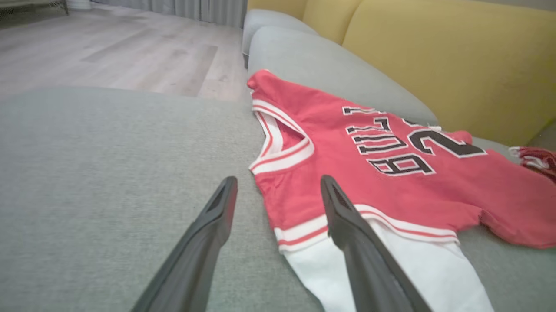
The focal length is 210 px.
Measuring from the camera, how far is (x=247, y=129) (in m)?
0.268

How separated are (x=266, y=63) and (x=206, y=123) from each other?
1.718 feet

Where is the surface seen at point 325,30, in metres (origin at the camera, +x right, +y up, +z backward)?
(0.372, 1.083, -1.670)

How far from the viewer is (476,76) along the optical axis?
59.2 cm

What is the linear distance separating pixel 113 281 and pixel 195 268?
0.318ft

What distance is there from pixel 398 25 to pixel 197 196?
1.172 m

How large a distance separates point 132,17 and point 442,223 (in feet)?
10.450

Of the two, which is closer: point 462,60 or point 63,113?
point 63,113

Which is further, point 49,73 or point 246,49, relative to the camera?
point 246,49

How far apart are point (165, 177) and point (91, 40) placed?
2021 millimetres

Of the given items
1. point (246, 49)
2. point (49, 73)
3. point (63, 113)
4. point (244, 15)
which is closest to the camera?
point (63, 113)

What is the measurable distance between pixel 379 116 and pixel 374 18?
3.827 ft

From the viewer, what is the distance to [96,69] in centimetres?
112.9

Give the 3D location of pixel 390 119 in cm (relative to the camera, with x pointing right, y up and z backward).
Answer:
(14.9, 6.1, -28.1)

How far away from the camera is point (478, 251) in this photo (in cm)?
18.8

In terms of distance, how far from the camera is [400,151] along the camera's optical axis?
0.807ft

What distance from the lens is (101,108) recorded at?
0.848 feet

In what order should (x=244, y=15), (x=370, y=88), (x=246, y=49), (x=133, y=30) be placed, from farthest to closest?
(x=244, y=15)
(x=133, y=30)
(x=246, y=49)
(x=370, y=88)

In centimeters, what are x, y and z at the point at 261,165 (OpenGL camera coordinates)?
(-1.6, 0.0, -20.1)

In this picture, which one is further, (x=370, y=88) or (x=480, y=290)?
(x=370, y=88)

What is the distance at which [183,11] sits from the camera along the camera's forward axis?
2.789 metres

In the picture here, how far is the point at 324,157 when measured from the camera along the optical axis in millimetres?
232

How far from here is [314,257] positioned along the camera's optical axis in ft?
0.486
